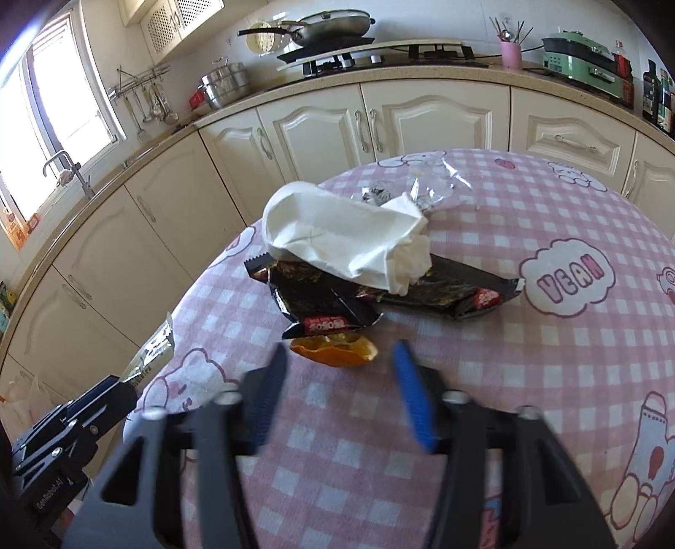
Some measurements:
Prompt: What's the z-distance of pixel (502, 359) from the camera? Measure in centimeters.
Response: 11 cm

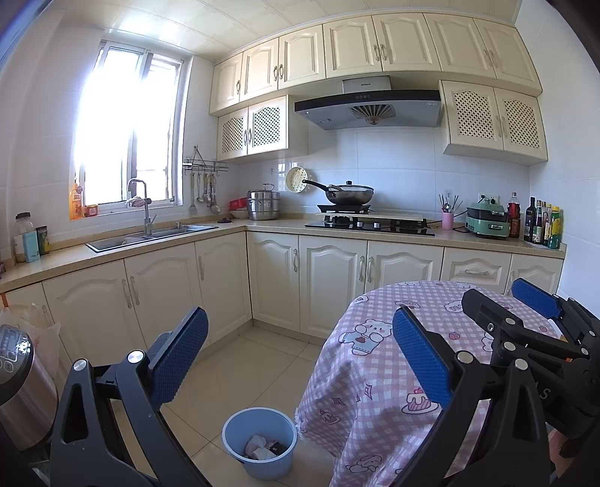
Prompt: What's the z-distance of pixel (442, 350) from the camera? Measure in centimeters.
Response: 8 cm

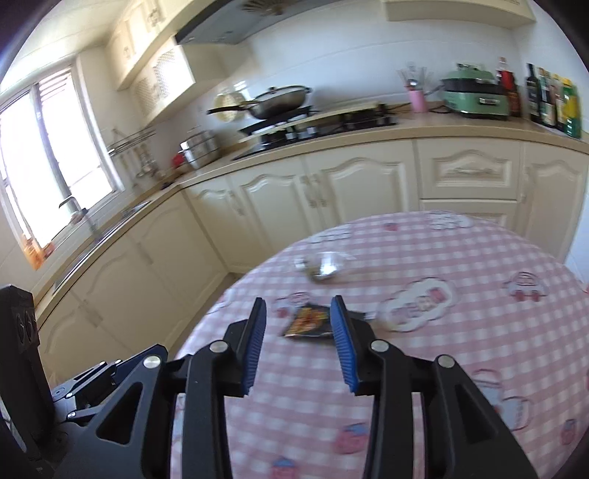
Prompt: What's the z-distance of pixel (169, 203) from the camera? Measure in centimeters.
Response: 113 cm

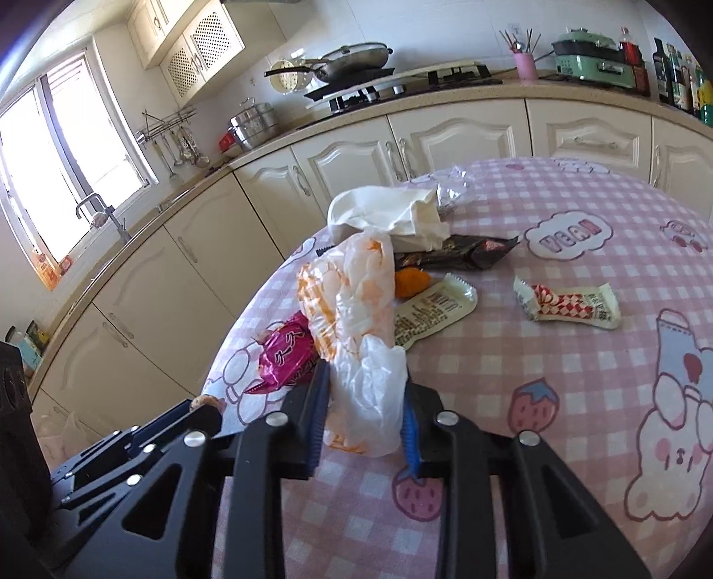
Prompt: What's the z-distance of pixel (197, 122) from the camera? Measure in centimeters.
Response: 132 cm

